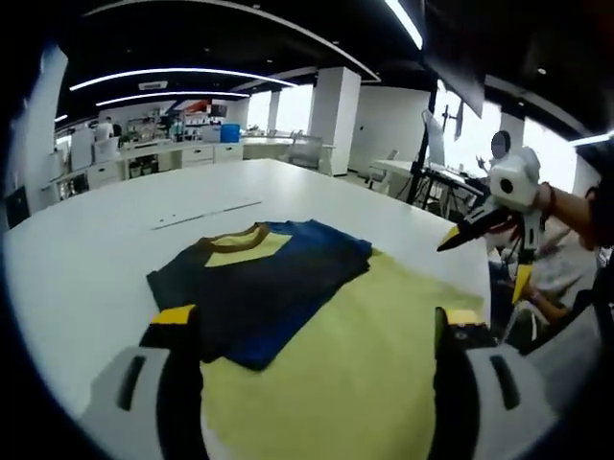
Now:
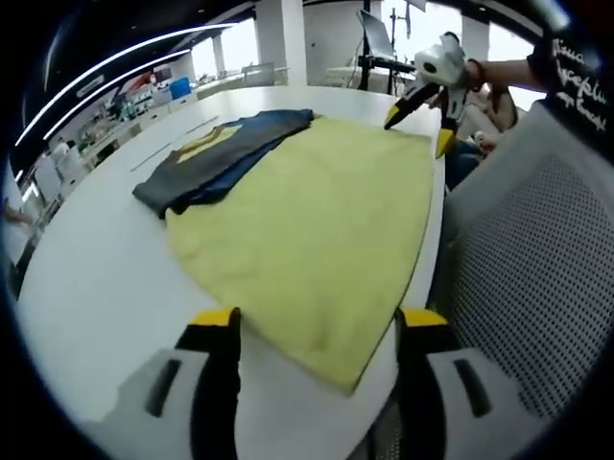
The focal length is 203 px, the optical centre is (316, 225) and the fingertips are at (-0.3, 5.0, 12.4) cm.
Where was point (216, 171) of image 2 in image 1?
[256, 315]
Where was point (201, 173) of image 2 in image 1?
[238, 311]
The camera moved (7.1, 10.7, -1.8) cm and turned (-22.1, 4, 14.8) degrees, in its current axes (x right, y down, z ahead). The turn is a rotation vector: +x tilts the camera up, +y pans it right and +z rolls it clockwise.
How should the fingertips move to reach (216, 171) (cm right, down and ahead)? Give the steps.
Same point in image 1: (256, 315)
Lens distortion: too large to triangulate
Estimated depth ≈ 24.0 cm
Right of the camera ≈ -13.3 cm
Down from the camera ≈ -7.2 cm
Offset = (right, down, depth) - fingertips = (-13.3, -7.2, 24.0) - (-0.3, 5.0, 12.4) = (-13.0, -12.2, 11.6) cm
Would closing now pinch that exact spot? no
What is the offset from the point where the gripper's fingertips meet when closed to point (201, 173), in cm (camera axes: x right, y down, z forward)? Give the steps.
Same point in image 1: (238, 311)
Lens distortion: too large to triangulate
Estimated depth ≈ 23.9 cm
Right of the camera ≈ -15.6 cm
Down from the camera ≈ -7.0 cm
Offset = (right, down, depth) - fingertips = (-15.6, -7.0, 23.9) - (-0.3, 5.0, 12.4) = (-15.3, -12.0, 11.5) cm
Would closing now pinch that exact spot? no
